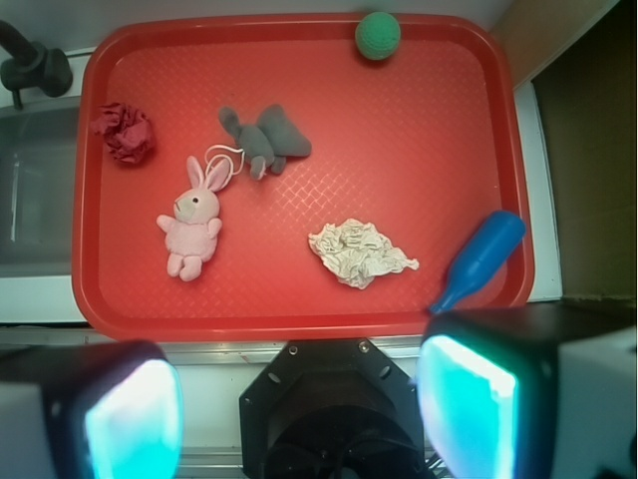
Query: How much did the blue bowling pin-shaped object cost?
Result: I can't tell its price from the photo.
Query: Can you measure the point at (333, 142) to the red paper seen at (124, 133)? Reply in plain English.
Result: I'd say 18.6 cm.
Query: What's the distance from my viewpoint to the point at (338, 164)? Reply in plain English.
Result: Depth: 30.3 cm.
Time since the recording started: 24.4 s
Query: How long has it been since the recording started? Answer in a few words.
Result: 24.4 seconds
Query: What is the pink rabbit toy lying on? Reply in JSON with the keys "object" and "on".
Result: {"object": "pink rabbit toy", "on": "red tray"}
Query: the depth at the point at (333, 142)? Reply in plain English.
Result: Roughly 30.5 cm.
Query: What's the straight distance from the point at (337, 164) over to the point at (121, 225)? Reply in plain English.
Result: They're about 20.7 cm apart.
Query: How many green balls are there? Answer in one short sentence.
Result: There is one green ball.
